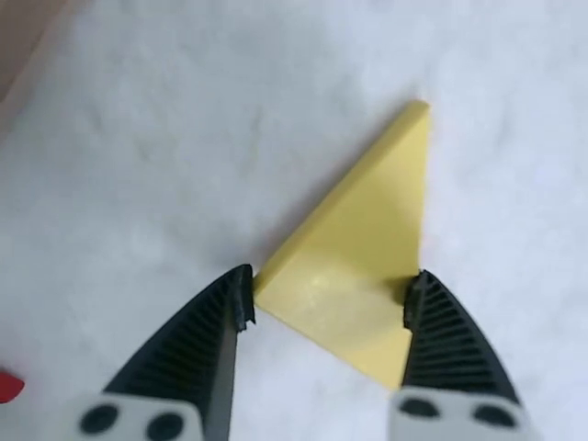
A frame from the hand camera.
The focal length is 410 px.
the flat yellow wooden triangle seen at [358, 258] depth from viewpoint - 11.3 centimetres
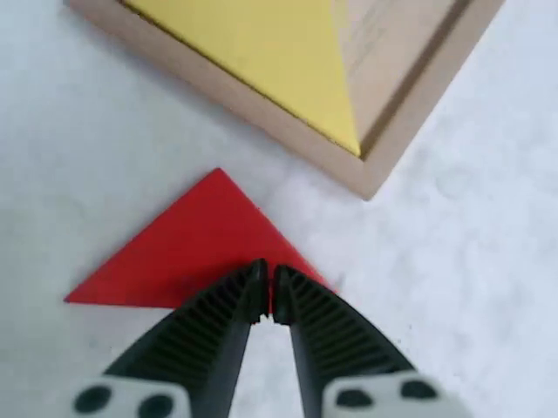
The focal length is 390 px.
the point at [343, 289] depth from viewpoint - 14.0 centimetres
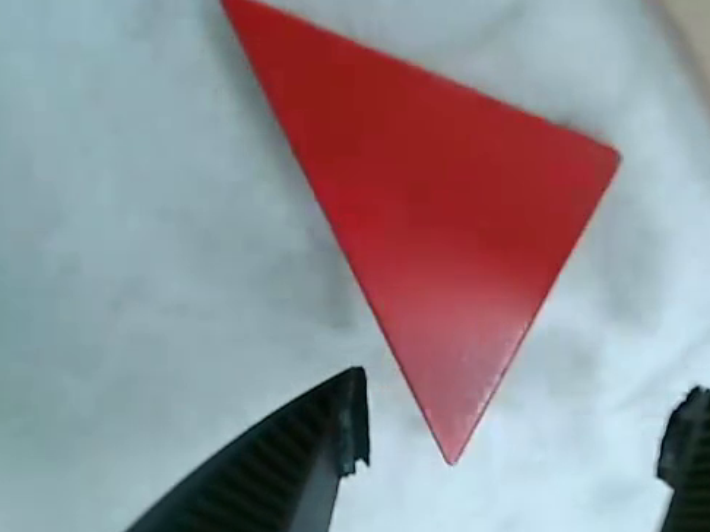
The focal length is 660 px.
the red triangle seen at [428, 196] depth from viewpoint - 11.6 centimetres
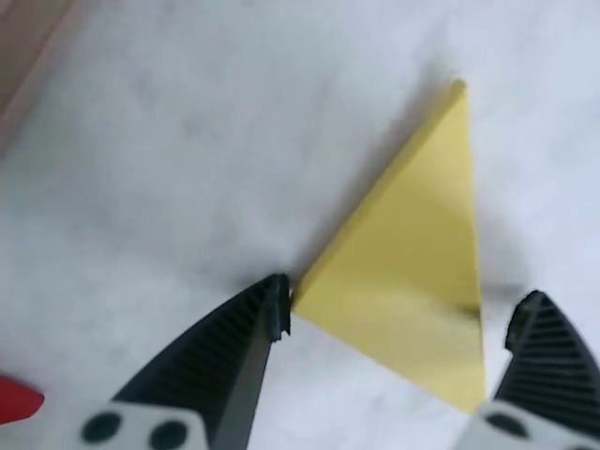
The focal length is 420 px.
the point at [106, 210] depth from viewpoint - 11.2 centimetres
